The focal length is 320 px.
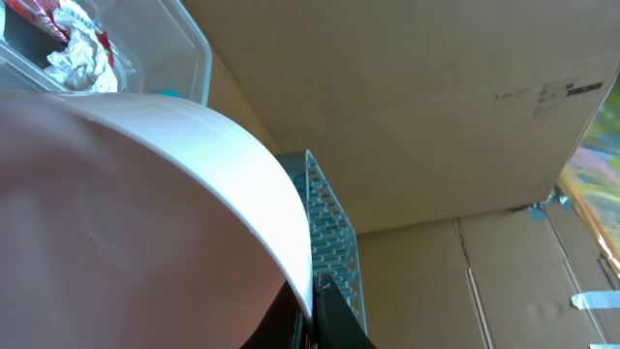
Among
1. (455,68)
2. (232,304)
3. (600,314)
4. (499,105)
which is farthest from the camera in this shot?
(600,314)

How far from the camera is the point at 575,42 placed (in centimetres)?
60.8

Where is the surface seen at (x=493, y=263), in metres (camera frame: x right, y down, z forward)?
(0.649, 0.311, 1.109)

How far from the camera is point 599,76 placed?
2.222 feet

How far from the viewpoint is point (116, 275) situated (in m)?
0.133

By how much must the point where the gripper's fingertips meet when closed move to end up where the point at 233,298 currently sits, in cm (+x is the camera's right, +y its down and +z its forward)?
(-3.3, 2.0, 4.1)

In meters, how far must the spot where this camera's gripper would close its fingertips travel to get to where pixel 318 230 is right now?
0.857

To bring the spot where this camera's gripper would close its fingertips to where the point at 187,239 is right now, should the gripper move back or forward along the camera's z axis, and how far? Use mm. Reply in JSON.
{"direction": "forward", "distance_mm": 45}

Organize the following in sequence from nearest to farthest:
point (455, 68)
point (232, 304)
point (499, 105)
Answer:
point (232, 304) < point (455, 68) < point (499, 105)

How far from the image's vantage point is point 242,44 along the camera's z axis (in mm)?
595

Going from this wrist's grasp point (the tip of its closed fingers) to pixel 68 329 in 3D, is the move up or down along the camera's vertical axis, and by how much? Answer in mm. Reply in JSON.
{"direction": "down", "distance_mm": 26}

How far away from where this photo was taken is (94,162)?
117mm

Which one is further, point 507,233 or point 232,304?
point 507,233

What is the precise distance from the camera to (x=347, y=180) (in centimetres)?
97.7

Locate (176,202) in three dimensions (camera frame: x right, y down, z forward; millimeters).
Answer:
(-57, 11, 134)

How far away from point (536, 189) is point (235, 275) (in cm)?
121.0

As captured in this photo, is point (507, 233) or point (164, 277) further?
point (507, 233)

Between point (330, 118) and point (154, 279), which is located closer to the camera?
point (154, 279)

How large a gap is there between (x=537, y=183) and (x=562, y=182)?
0.230m

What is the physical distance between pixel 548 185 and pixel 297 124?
34.40 inches

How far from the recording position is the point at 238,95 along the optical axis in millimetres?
656

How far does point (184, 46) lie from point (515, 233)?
1.228 metres

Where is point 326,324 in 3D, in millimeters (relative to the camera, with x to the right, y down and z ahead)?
(3, 30, 63)

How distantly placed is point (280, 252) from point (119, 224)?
0.096 m

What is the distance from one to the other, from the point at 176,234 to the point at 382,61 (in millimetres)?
593

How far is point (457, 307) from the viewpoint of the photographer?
1083 mm

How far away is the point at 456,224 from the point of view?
121.2 cm
